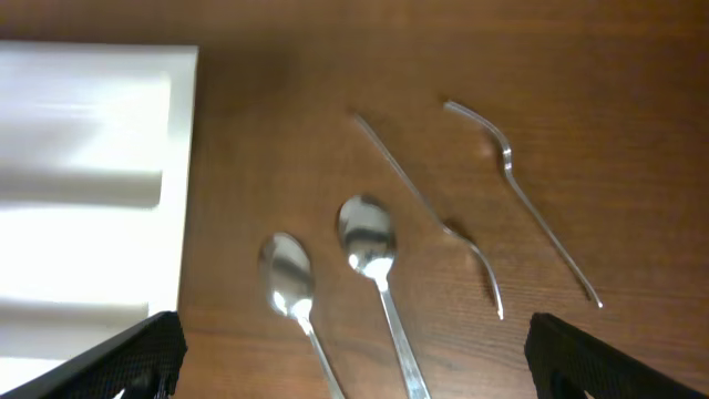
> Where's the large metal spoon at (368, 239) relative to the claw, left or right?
right
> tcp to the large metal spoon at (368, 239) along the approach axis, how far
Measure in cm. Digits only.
17.4
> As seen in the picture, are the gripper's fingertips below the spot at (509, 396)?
no
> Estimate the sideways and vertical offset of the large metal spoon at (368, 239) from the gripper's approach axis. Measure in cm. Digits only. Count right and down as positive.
(1.2, 7.7)
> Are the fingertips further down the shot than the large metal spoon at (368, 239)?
yes
